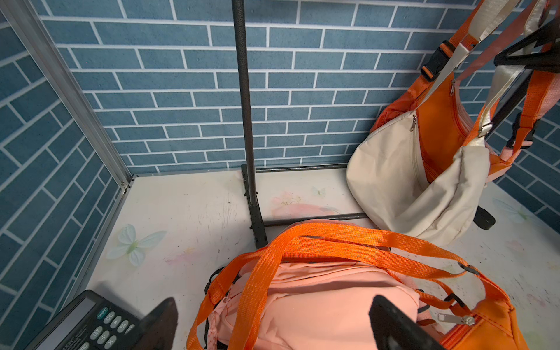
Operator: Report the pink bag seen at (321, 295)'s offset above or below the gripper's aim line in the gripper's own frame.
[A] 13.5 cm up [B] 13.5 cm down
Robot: [B]
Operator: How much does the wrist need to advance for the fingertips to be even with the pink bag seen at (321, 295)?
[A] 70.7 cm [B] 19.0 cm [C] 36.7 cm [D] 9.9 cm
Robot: [D]
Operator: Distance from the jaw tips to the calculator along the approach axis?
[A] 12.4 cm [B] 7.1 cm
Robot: [A]
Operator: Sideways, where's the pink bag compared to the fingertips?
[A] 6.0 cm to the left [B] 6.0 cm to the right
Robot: [B]
